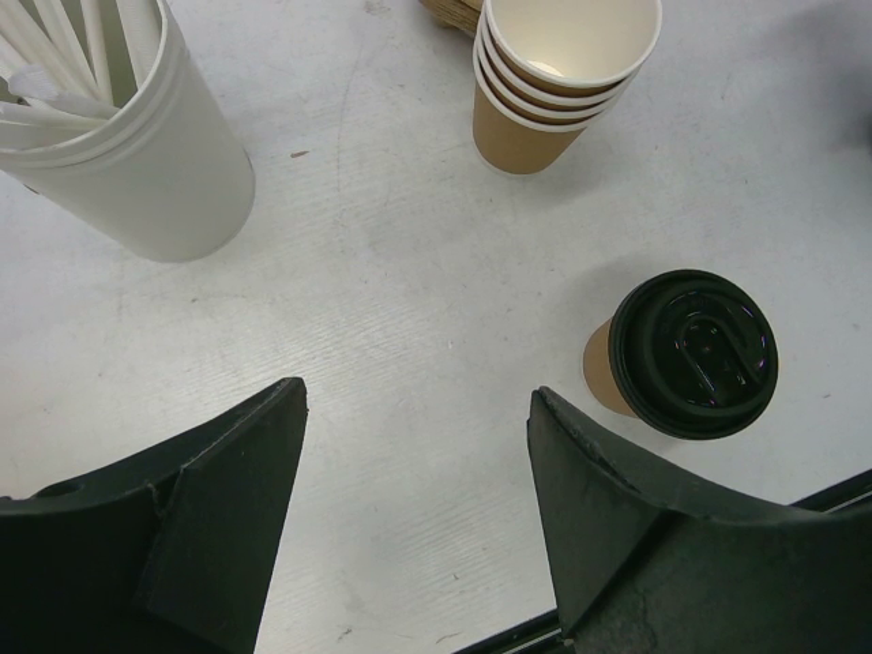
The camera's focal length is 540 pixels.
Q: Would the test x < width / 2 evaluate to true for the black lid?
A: no
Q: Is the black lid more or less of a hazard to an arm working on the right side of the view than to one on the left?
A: more
